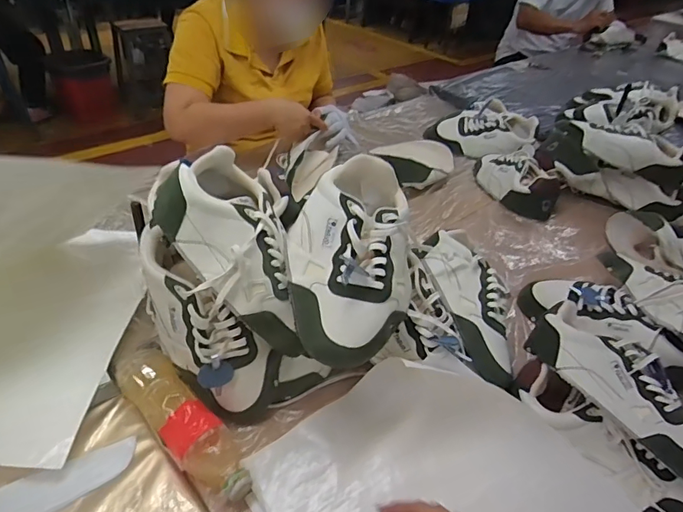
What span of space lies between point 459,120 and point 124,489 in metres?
1.07

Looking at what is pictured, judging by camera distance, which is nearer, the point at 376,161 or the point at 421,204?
the point at 376,161

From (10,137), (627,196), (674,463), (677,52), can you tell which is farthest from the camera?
(10,137)

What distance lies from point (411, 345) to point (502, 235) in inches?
17.68

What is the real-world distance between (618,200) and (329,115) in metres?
0.66

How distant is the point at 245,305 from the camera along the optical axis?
51.1 cm

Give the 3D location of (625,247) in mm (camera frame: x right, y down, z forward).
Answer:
(532, -16, 868)

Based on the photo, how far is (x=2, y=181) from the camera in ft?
1.58

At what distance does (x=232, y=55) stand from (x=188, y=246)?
2.217 ft

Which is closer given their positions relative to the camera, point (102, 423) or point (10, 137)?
point (102, 423)

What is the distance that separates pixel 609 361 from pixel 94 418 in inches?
23.91

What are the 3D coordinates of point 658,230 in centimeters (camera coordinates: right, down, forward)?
(55.0, -4.4, 80.2)

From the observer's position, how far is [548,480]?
52.2cm

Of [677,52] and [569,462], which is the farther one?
[677,52]

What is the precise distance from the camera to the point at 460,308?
1.951 ft

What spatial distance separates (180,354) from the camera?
54.9 cm

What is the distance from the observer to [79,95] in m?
2.52

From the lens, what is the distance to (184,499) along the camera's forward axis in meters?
0.49

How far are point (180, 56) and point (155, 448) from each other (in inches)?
30.99

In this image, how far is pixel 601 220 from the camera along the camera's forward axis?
89.1 centimetres

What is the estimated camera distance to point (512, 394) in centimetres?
55.7

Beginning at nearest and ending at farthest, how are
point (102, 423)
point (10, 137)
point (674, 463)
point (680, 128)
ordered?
point (674, 463) → point (102, 423) → point (680, 128) → point (10, 137)

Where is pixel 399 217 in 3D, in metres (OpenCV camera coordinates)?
(0.068, -0.046, 0.553)
